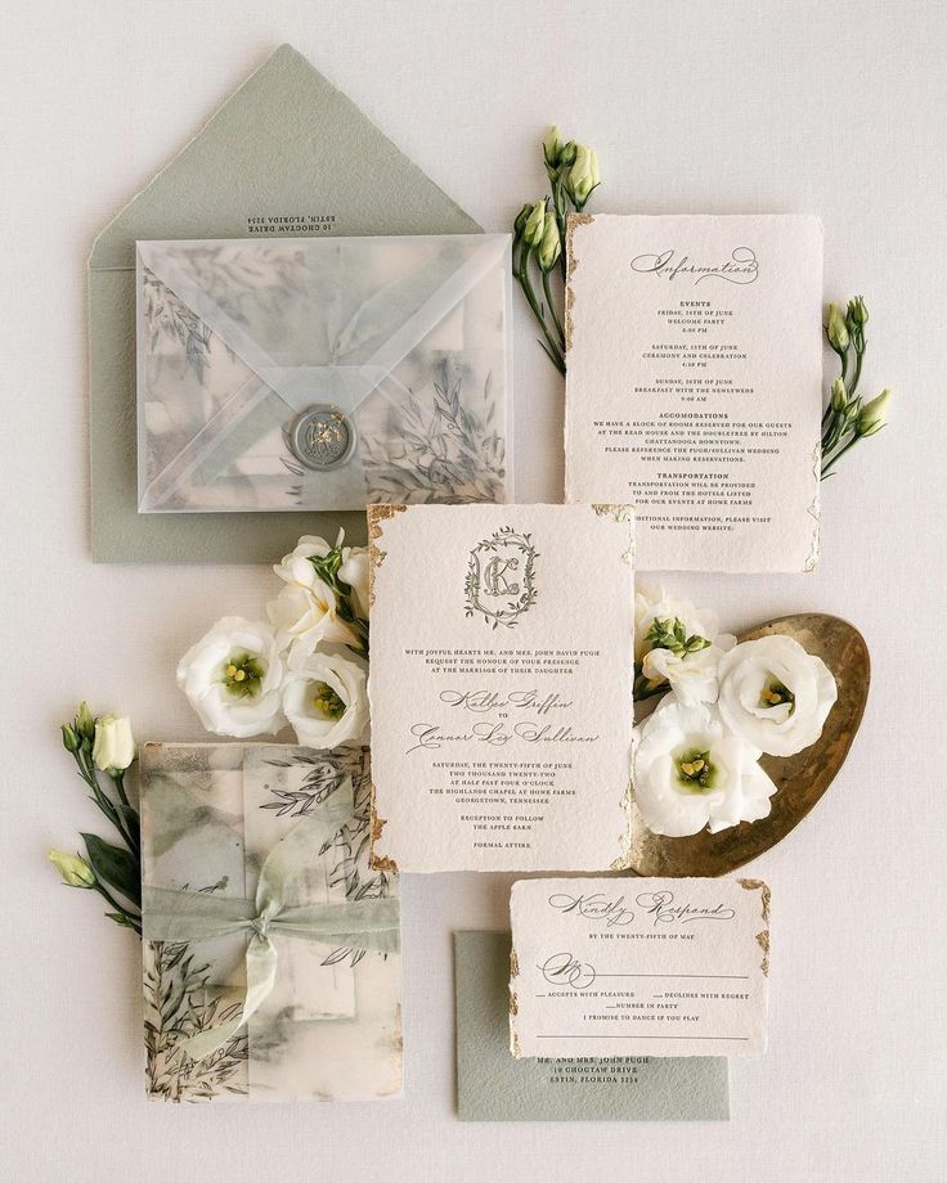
1. Need the sage green envelope at (239,196)'s length. Give it in m. Answer in a sentence.
The object referred to as the sage green envelope at (239,196) is roughly 0.258 meters long.
2. the vellum envelope at (322,373), width
Give it in m. Answer in a sentence.
The vellum envelope at (322,373) measures 0.178 meters across.
3. Check whether the width of the sage green envelope at (239,196) is under 0.09 meters.
no
4. For the log: distance between the vellum envelope at (322,373) and the sage green envelope at (239,196)? Give it in m. Answer in a sentence.
The sage green envelope at (239,196) lies at a distance from the vellum envelope at (322,373) of about 0.098 meters.
